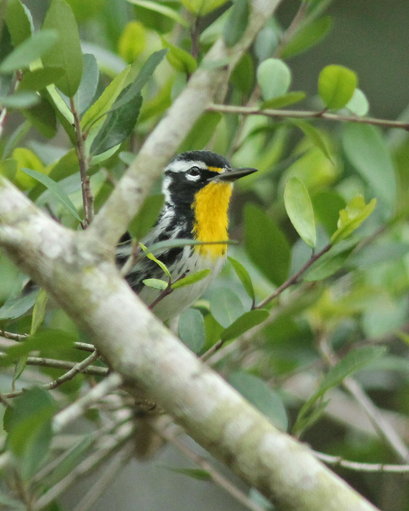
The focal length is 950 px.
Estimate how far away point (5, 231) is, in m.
0.301
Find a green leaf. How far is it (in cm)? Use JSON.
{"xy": [342, 373], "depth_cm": 36.4}
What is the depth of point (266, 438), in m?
0.287
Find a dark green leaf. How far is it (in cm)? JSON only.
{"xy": [30, 430], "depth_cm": 29.3}
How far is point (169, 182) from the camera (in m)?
0.542
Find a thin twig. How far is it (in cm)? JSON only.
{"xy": [83, 168], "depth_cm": 34.4}
